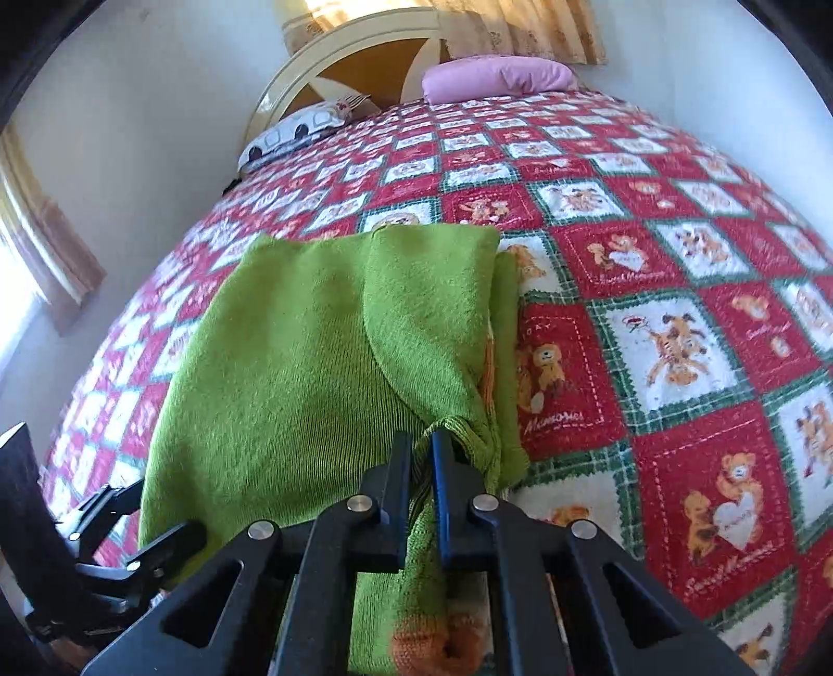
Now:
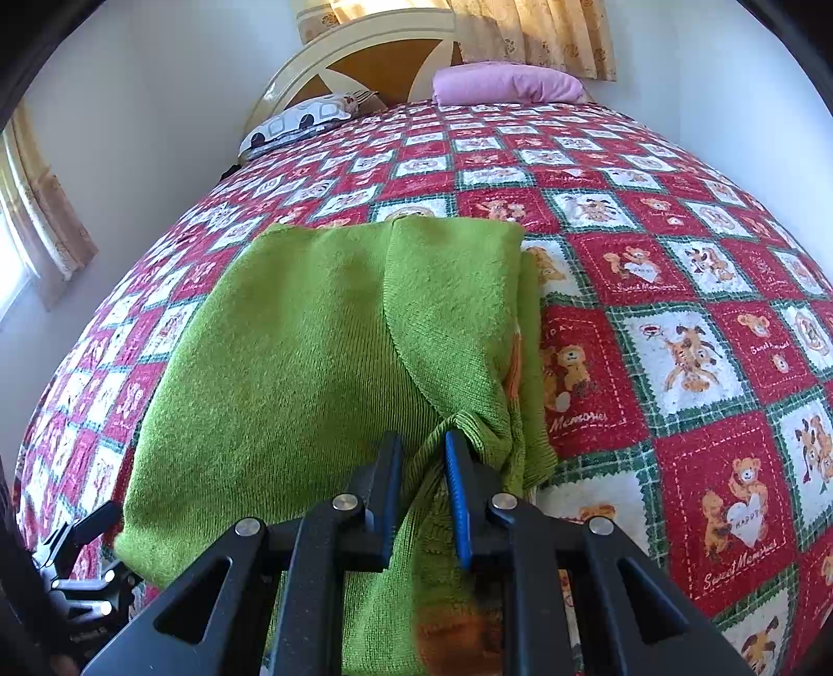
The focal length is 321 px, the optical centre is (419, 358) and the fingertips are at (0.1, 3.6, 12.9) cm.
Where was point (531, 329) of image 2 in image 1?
[506, 332]
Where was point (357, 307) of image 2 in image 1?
[338, 320]
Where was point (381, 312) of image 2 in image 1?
[361, 324]
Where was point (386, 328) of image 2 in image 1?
[365, 338]
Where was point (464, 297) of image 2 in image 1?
[438, 305]
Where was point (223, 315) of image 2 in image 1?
[215, 338]
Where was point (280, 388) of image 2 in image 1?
[269, 406]
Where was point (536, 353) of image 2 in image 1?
[511, 355]
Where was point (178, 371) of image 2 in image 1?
[179, 394]
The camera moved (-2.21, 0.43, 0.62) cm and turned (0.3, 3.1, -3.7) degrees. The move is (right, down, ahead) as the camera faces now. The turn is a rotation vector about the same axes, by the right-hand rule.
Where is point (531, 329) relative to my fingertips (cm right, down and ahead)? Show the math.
Match in image 1: (506, 332)
Lens distortion: too large to triangulate
Depth by eye ≈ 15.7 cm
Right of the camera ≈ 5.8 cm
Down from the camera ≈ -1.5 cm
Offset = (right, down, depth) − fingertips = (5.8, -1.5, 15.7) − (0.1, 3.6, 12.9) = (5.7, -5.1, 2.8) cm
Between the fingers? no
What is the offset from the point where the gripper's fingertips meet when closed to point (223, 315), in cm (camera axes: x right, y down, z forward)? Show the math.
Match in image 1: (215, 338)
Lens distortion: too large to triangulate
Depth by eye ≈ 16.3 cm
Right of the camera ≈ -11.6 cm
Down from the camera ≈ -2.6 cm
Offset = (right, down, depth) − fingertips = (-11.6, -2.6, 16.3) − (0.1, 3.6, 12.9) = (-11.7, -6.2, 3.4) cm
Between the fingers? no
